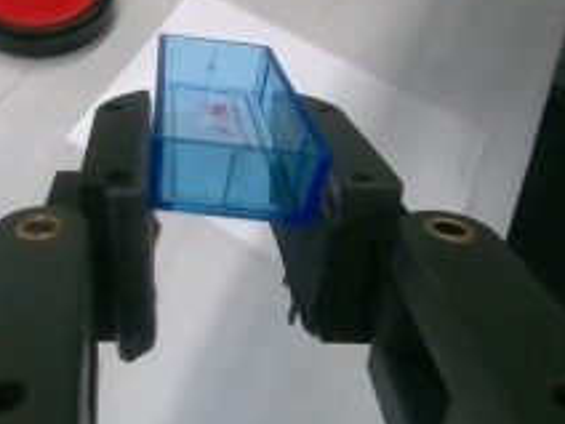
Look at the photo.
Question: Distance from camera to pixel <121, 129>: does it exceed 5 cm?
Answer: Yes.

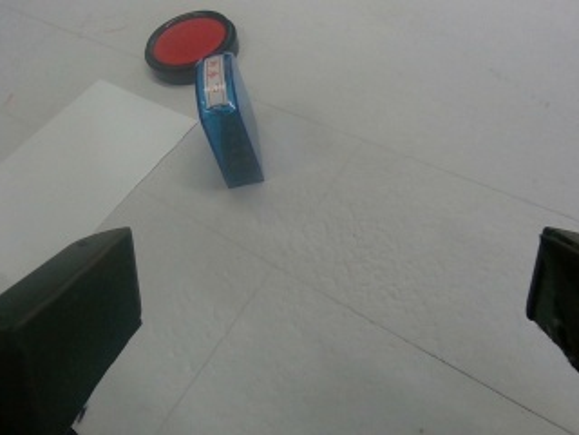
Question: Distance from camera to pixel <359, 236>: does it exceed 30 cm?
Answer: No.

